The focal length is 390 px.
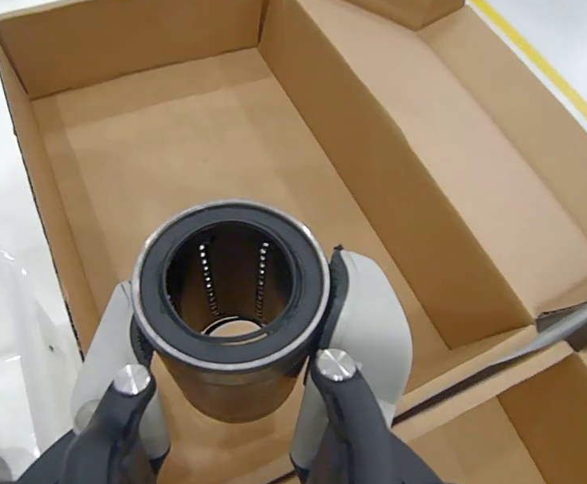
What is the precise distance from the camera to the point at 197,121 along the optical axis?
0.308 m

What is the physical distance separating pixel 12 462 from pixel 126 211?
0.547 ft

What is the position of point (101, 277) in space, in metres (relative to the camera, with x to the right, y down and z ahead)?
(-0.124, 0.022, 0.232)

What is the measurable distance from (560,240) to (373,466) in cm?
31.1

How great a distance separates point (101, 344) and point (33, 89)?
0.283 metres

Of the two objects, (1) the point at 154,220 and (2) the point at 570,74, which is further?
(2) the point at 570,74

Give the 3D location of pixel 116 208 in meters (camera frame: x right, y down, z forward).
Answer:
(-0.125, -0.024, 0.258)

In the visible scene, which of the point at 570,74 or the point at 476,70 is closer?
the point at 476,70

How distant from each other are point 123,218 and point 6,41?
0.146 m

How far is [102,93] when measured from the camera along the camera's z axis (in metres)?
0.304

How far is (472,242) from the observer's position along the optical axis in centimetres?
22.3

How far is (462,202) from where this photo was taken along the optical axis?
0.775 ft

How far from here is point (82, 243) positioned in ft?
0.789

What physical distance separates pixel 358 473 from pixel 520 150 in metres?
0.393

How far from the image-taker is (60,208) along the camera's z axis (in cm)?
23.5

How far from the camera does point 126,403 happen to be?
0.076 metres

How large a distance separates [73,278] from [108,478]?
15.6 cm

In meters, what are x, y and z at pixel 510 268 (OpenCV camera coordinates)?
(0.117, 0.015, 0.219)

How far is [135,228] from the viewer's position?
25.4 centimetres

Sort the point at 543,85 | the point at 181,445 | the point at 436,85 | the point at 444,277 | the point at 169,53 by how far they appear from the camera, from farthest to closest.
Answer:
the point at 543,85
the point at 436,85
the point at 169,53
the point at 444,277
the point at 181,445

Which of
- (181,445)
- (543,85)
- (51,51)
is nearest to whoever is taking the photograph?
(181,445)

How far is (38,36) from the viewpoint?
25.7cm

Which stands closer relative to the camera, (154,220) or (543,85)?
(154,220)
